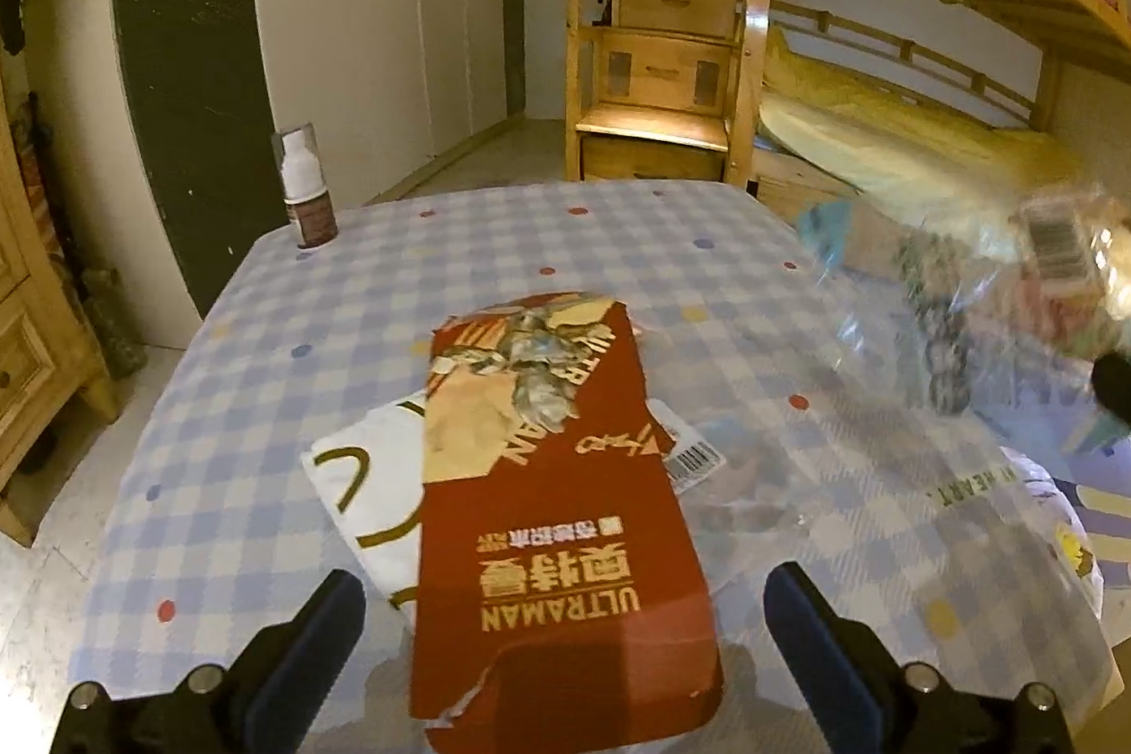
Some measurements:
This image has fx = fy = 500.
1. Tell me the width of the red printed cardboard package in the real world.
Close to 8.0 cm.
2. For the log: distance between the checked tablecloth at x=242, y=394 and the red printed cardboard package at x=558, y=508?
approx 17.2 cm
3. Tell which is farther away: the table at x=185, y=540 or the red wrapper.
That's the table.
4. Which is at less depth: the checked tablecloth or the red printed cardboard package?
It's the red printed cardboard package.
